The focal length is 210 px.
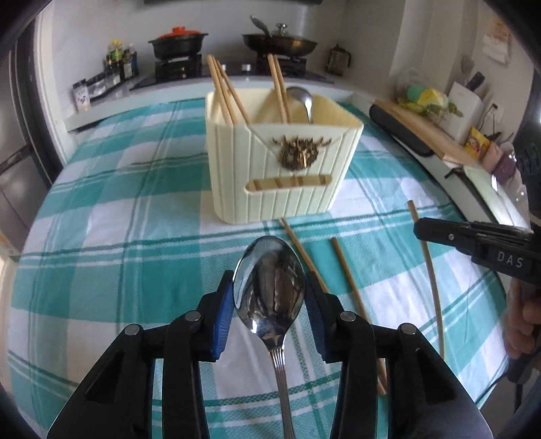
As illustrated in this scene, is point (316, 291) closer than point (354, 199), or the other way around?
point (316, 291)

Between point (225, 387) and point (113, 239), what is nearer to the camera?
point (225, 387)

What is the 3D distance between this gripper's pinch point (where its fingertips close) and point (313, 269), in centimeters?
9.5

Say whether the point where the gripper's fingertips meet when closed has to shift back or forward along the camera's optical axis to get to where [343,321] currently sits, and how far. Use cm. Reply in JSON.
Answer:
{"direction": "back", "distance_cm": 5.8}

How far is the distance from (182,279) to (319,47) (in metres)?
1.299

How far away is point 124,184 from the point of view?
270 millimetres

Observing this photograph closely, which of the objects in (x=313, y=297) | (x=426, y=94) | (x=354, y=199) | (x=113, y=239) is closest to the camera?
(x=313, y=297)

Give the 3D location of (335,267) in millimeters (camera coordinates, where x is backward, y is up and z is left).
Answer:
(-220, -49, -73)

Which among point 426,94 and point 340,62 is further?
point 340,62

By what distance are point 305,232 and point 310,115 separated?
155 millimetres

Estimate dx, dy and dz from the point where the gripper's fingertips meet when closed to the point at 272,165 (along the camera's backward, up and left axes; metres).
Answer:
(-0.059, 0.089, -0.004)

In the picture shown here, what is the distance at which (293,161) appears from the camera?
18.8 cm

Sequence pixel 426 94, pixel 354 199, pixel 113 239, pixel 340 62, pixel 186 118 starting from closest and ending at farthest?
pixel 113 239, pixel 354 199, pixel 186 118, pixel 426 94, pixel 340 62

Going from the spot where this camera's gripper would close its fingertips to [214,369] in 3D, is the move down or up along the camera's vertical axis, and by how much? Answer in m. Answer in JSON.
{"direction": "down", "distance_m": 0.090}

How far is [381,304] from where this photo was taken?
194 millimetres

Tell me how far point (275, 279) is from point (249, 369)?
0.342ft

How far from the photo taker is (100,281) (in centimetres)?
17.3

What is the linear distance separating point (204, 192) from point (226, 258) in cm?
10.8

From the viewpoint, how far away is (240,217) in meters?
0.234

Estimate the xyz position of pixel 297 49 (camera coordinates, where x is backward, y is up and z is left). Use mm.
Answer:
(-598, 676, -109)

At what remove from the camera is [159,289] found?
0.597ft

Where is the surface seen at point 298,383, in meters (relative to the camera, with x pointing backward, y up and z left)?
(-0.140, -0.137, -0.025)

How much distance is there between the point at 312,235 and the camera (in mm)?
245

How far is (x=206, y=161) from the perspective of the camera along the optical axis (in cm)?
31.7

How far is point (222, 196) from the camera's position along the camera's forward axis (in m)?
0.214

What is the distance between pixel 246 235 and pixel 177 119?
37.8 centimetres
